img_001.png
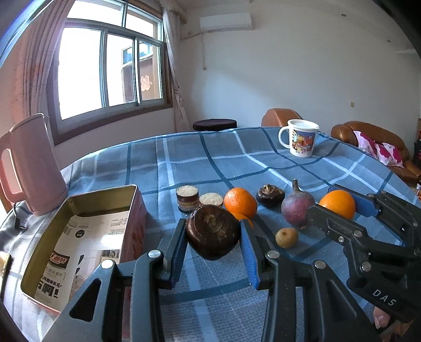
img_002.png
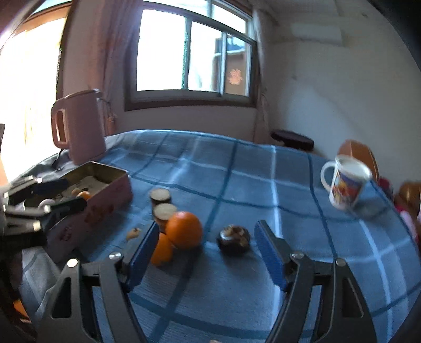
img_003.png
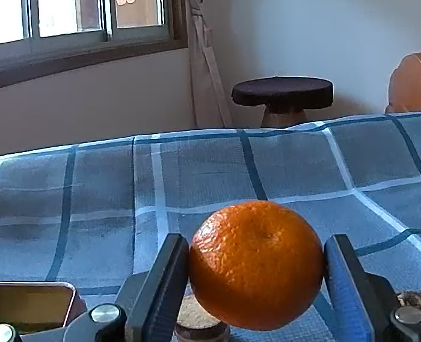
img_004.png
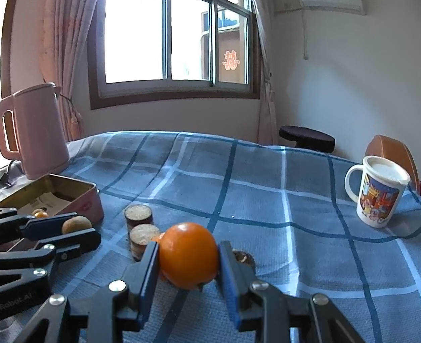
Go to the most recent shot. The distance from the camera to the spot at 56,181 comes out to 285 millimeters.
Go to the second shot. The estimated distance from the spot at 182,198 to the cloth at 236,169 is 161 millimeters.
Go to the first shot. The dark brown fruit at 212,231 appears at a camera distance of 103 millimeters.
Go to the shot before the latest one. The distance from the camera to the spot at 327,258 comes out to 112 millimeters.
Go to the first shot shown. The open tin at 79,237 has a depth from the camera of 178 millimeters.
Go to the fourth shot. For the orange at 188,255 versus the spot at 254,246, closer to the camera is the orange at 188,255.
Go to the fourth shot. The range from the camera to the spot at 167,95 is 1442 millimeters.
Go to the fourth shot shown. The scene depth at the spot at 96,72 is 1005 millimeters.
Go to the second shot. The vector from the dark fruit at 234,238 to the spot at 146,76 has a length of 1442 millimeters.
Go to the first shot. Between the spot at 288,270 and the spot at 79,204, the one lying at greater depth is the spot at 79,204.
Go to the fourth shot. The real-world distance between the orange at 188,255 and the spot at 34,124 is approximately 486 millimeters.
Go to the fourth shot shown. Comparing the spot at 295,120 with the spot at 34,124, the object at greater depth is the spot at 295,120.
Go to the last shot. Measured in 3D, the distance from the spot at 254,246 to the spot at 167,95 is 1429 millimeters.
